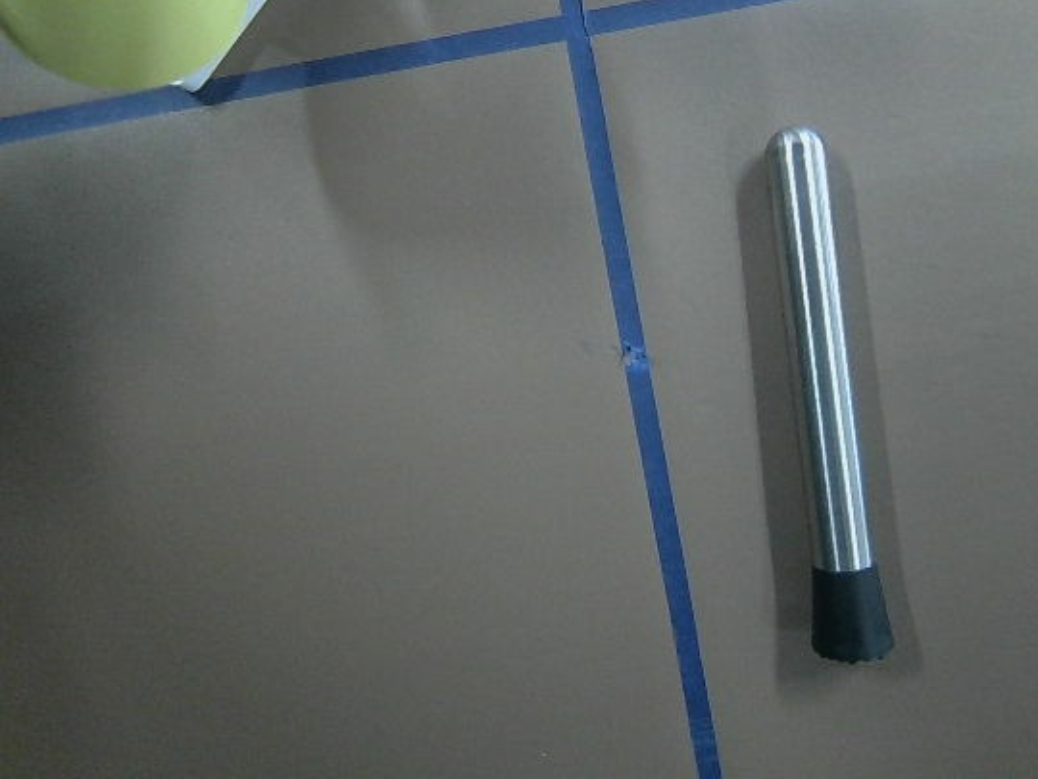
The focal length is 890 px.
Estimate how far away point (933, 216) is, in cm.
36.2
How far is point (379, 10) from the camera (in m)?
0.355
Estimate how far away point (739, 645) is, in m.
0.373
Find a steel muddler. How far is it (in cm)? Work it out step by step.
Location: (827, 414)
Endpoints: (806, 129), (854, 662)
Span in pixels = √((854 - 806)² + (662 - 129)²) = 535 px
Physical span ≈ 20.8 cm
Distance from the camera = focal length · physical span / span in pixels = 890 · 20.8 / 535 = 34.6 cm
